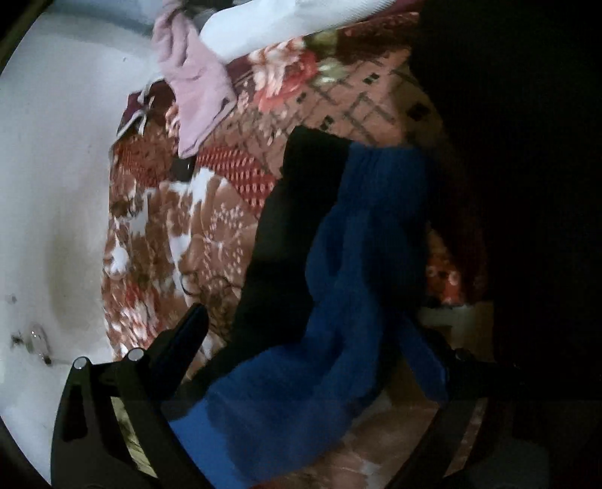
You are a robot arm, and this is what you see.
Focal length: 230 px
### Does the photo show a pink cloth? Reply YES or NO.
YES

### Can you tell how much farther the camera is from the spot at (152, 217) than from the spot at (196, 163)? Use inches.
approx. 3.5 inches

